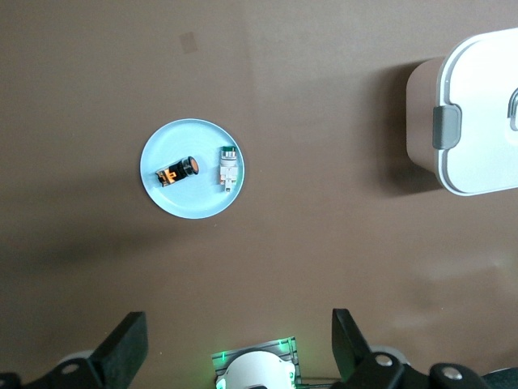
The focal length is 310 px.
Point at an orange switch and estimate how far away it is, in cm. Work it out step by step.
Position in the image: (176, 172)
Edge pixels: (158, 180), (196, 163)
Size in pixels = √((196 - 158)² + (180 - 163)²) = 42 px
True size ≈ 7.2 cm
Distance from the camera = focal length · true size / size in pixels = 310 · 7.2 / 42 = 53.1 cm
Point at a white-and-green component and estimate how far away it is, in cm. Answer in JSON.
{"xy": [228, 168], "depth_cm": 55.7}
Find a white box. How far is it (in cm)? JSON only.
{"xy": [477, 121], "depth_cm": 46.6}
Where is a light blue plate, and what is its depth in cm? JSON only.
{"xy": [190, 203], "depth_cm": 59.8}
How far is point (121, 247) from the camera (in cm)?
60.8
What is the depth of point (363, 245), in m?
0.68
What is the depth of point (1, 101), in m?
0.51
